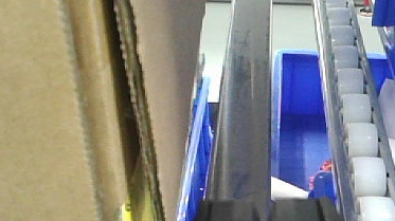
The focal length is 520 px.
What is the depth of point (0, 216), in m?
0.16
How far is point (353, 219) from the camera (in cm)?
36.6
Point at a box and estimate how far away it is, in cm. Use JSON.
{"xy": [36, 58], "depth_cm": 13.7}
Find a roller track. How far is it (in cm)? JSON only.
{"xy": [347, 111], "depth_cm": 42.8}
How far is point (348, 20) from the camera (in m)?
0.54
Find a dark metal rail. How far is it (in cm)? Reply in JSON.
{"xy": [248, 68], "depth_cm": 41.3}
